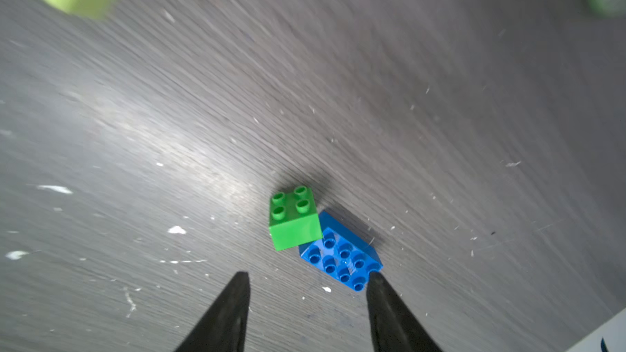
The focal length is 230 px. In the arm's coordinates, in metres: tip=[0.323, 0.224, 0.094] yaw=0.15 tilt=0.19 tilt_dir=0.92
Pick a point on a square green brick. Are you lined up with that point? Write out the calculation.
Square green brick: at (294, 217)
Going straight down, the gripper lands at: (306, 205)
Offset right in the picture ~ -0.008 m
Offset up in the picture ~ -0.005 m
Picture right, in the arm's axes = (cos(yaw), sin(yaw)) = (cos(0.15), sin(0.15)) = (0.989, 0.149)
Picture up, in the arm's axes = (-sin(yaw), cos(yaw)) = (-0.149, 0.989)
Move = offset right * picture right + offset up * picture up = -0.008 * (0.989, 0.149) + (-0.005) * (-0.149, 0.989) = (-0.007, -0.006) m
Target = tip + move = (0.323, 0.224) + (-0.007, -0.006) = (0.316, 0.218) m
Length of the move = sqrt((-0.007)**2 + (-0.006)**2) = 0.009 m
Lined up (within 0.02 m)? 0.009 < 0.02, so yes
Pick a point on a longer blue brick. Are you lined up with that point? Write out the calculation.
Longer blue brick: at (341, 257)
Going straight down, the gripper lands at: (306, 205)
Offset right in the picture ~ 0.025 m
Offset up in the picture ~ -0.046 m
Picture right, in the arm's axes = (cos(yaw), sin(yaw)) = (cos(0.15), sin(0.15)) = (0.989, 0.149)
Picture up, in the arm's axes = (-sin(yaw), cos(yaw)) = (-0.149, 0.989)
Move = offset right * picture right + offset up * picture up = 0.025 * (0.989, 0.149) + (-0.046) * (-0.149, 0.989) = (0.032, -0.042) m
Target = tip + move = (0.323, 0.224) + (0.032, -0.042) = (0.355, 0.182) m
Length of the move = sqrt(0.032**2 + (-0.042)**2) = 0.053 m
Lined up (within 0.02 m)? 0.053 >= 0.02, so no
